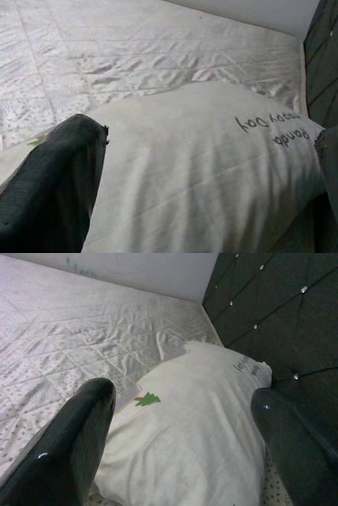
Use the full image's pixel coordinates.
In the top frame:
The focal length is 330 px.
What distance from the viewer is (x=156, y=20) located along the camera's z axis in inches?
45.79

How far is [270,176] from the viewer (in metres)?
0.408

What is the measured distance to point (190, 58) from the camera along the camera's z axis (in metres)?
0.960

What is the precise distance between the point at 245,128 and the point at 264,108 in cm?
8.3

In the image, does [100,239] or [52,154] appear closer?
[52,154]

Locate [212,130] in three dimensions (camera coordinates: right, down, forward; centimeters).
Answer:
(5.7, 0.5, 42.7)

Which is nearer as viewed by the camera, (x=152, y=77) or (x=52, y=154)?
(x=52, y=154)

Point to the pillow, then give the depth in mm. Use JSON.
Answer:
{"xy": [187, 178], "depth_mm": 363}

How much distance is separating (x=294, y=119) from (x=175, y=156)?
0.808ft

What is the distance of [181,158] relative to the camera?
1.246ft

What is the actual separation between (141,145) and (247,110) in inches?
7.44

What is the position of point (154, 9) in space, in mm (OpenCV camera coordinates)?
(-56, -451, 1250)

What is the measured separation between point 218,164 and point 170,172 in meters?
0.062

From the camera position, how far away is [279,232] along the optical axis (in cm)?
41.9

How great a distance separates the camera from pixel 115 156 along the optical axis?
0.370m

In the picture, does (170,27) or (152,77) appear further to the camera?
(170,27)

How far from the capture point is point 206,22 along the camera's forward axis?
1.221 metres

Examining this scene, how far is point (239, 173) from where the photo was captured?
0.390 m
